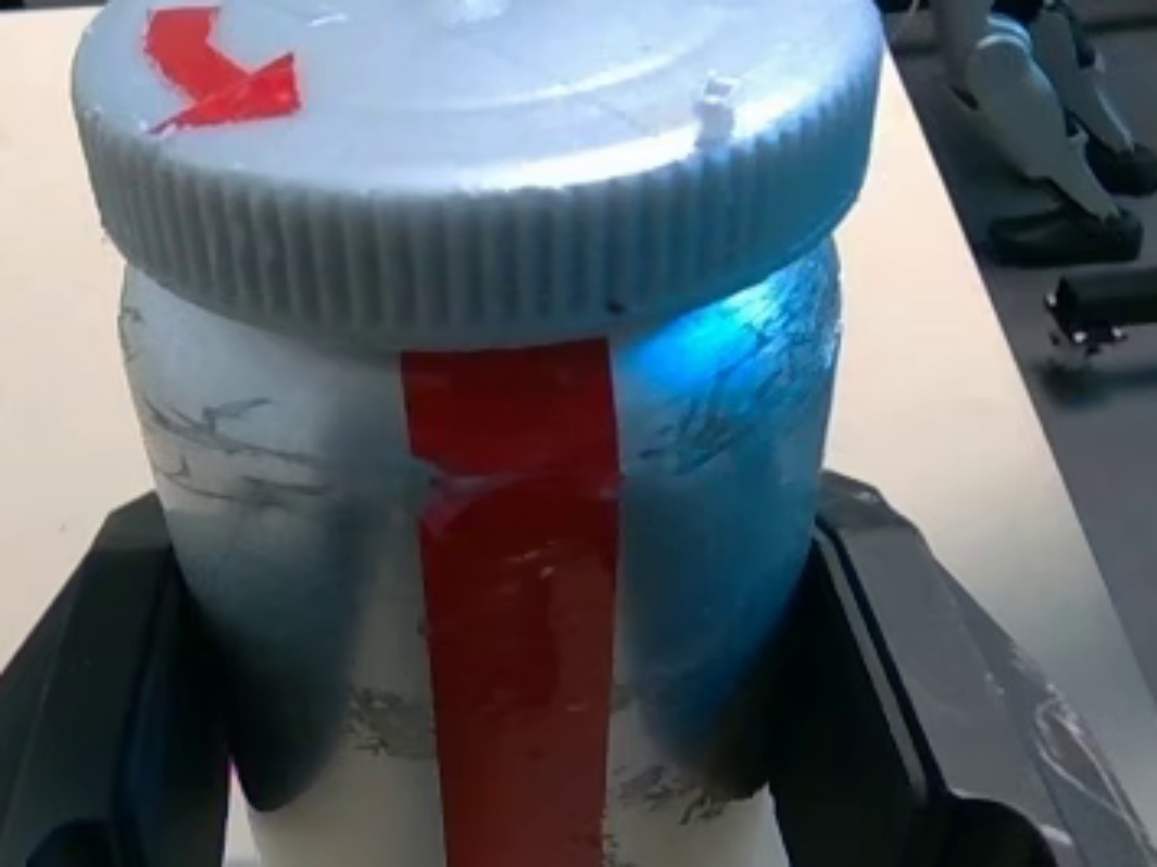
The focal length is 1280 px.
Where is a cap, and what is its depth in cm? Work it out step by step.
Location: (451, 122)
Opposite edges: (79, 118), (871, 118)
Apparent size = 871 - 79 = 792 px
Actual size ≈ 4.9 cm
Distance from the camera = focal length · actual size / apparent size = 1280 · 4.9 / 792 = 7.9 cm
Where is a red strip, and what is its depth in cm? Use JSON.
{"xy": [510, 425], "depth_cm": 7.9}
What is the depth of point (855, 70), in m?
0.08
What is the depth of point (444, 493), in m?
0.08
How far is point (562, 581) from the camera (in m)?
0.09
